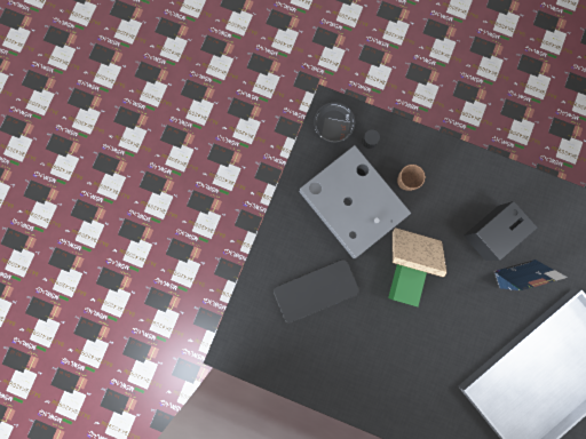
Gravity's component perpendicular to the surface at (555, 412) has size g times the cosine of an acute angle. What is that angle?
Around 0 degrees
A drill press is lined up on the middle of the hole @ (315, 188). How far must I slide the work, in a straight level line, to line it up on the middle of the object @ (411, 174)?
Around 0.19 m
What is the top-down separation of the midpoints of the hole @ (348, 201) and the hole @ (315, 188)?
Around 0.07 m
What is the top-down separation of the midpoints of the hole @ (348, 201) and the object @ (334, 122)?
Around 0.17 m
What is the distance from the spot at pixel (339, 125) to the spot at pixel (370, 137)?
Around 0.07 m
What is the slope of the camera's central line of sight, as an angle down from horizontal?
Around 84 degrees
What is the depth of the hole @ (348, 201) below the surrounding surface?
Around 0.02 m
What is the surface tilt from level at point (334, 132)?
Around 2 degrees
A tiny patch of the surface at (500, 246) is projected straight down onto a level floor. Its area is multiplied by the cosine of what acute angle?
Around 0 degrees
